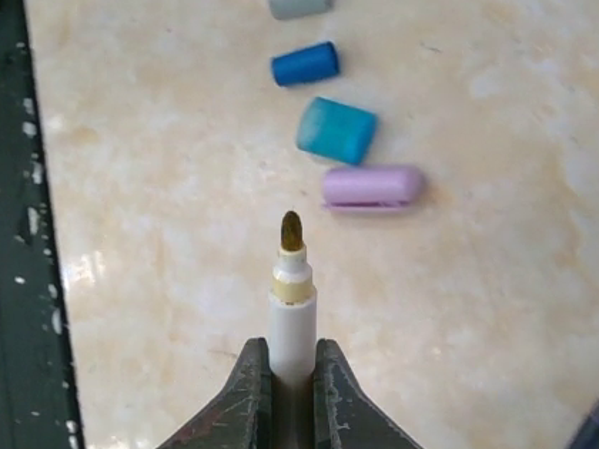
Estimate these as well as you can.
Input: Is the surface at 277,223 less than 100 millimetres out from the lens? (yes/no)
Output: no
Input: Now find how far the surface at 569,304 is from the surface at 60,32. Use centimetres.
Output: Around 34.0 centimetres, point to point.
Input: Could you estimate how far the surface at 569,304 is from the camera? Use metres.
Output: The camera is 0.239 metres from the surface at 569,304.
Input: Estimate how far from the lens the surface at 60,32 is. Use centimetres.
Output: The surface at 60,32 sits about 40.0 centimetres away.
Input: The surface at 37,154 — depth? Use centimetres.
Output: The camera is 38.0 centimetres from the surface at 37,154.
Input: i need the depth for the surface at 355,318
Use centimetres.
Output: The depth is 27.3 centimetres.
